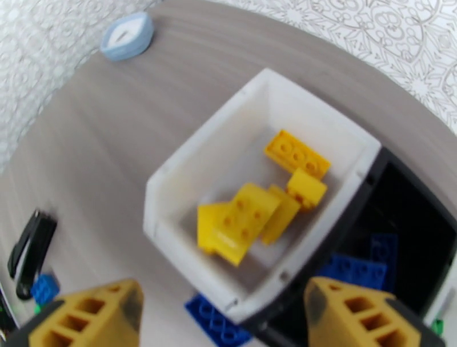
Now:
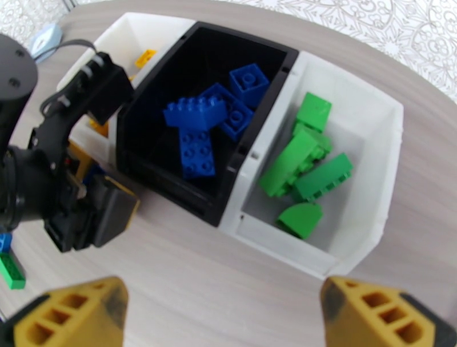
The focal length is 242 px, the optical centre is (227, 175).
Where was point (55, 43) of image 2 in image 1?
[143, 44]
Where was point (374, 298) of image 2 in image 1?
on the gripper
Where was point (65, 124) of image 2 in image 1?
moved
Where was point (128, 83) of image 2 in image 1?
moved
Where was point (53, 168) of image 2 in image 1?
out of view
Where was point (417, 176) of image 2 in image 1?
out of view
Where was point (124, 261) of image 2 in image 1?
out of view
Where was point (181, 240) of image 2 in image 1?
out of view
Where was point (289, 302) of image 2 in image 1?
out of view
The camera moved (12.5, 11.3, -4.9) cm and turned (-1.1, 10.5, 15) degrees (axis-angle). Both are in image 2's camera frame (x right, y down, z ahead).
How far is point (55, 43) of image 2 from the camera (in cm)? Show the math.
Match in image 1: (143, 44)
Lens distortion: too large to triangulate
Depth by eye ~ 34.5 cm
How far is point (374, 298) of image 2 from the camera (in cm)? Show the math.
Match in image 1: it moves with the camera, so can't triangulate
Depth by eye ~ 7.0 cm
